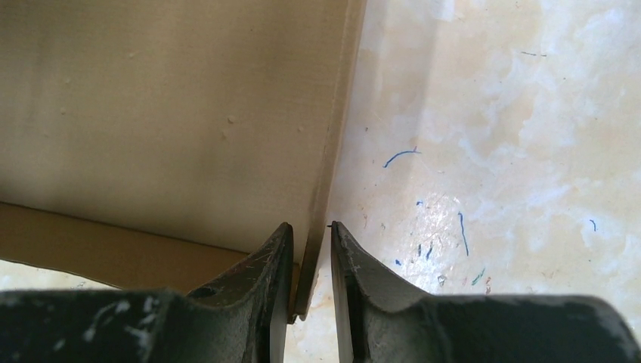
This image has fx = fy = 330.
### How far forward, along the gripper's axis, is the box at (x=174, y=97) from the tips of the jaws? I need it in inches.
For the fingertips to be even with the box at (x=174, y=97), the arm must advance 3.1 in.

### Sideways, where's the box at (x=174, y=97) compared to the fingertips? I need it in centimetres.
Laterally, the box at (x=174, y=97) lies away from the gripper tips by 8.1 cm to the left.

